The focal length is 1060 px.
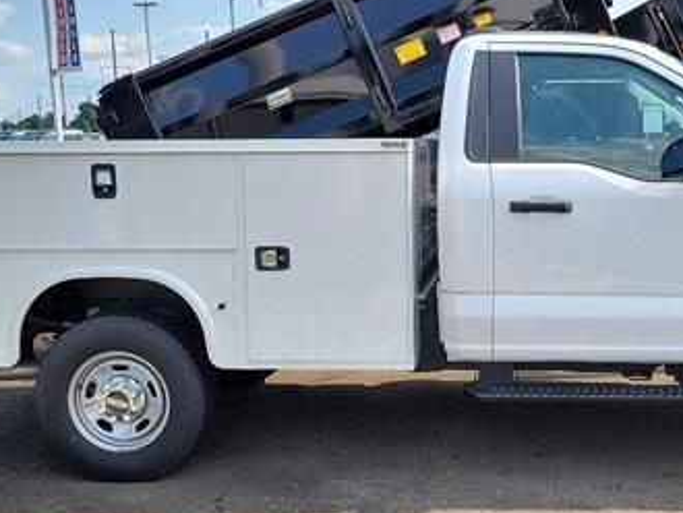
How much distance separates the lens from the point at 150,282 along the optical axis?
548 cm

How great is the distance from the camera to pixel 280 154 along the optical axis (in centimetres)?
514

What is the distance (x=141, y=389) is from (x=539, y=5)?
10.1ft

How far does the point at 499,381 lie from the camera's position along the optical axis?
5.26m

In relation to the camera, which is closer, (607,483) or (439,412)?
(607,483)

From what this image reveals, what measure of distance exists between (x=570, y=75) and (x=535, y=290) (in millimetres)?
1064

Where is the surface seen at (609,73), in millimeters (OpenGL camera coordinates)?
(1297, 890, -5056)

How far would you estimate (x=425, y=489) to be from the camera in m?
5.22

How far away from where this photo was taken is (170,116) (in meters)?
6.35

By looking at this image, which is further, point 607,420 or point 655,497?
point 607,420

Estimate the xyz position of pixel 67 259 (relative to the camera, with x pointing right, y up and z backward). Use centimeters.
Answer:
(-133, -2, -540)

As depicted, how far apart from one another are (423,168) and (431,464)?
5.12 feet

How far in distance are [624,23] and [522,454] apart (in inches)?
237

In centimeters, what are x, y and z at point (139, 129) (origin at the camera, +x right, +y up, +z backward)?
(-116, 74, -637)

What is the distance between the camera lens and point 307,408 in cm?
679

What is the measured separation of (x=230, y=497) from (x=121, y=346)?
3.02ft

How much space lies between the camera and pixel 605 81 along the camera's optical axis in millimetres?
5058

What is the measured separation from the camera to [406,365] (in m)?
5.25

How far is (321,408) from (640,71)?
299cm

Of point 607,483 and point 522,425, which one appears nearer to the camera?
point 607,483

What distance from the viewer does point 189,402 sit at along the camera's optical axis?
5.39 meters
